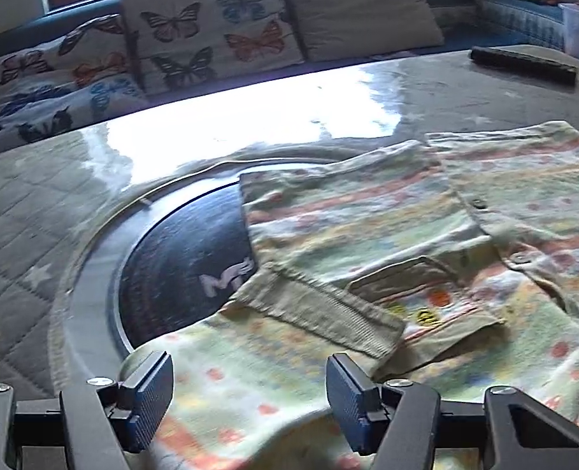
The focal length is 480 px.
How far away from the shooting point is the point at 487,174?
1.189 ft

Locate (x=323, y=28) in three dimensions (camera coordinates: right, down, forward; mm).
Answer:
(141, -806, 1729)

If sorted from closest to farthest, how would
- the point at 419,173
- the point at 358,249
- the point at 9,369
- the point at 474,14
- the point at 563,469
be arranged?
the point at 563,469, the point at 9,369, the point at 358,249, the point at 419,173, the point at 474,14

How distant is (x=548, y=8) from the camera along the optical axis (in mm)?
1540

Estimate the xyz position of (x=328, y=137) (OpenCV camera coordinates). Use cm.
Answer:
(3.8, -9.3, 44.3)

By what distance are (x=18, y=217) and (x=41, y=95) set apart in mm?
1301

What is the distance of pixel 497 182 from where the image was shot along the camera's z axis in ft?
1.157

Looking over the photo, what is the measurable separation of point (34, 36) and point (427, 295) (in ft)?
5.888

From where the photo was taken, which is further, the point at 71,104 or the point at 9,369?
the point at 71,104

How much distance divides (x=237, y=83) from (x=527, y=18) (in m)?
1.238

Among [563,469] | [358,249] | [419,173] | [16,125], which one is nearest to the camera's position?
[563,469]

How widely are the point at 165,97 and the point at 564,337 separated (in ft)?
5.160

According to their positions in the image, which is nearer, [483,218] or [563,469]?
[563,469]

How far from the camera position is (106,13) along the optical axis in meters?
1.556

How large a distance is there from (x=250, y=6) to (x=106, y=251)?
5.080 ft

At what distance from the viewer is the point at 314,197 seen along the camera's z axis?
364 mm

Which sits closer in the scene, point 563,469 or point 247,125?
point 563,469

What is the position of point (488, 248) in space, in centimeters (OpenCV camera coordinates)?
(12.9, 0.8, 28.7)

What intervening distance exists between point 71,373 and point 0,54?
1.751 meters

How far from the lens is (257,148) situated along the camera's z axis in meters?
0.439

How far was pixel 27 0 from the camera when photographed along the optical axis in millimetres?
1524

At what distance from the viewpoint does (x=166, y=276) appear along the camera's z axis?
30.9cm

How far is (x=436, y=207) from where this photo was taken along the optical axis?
33.6cm
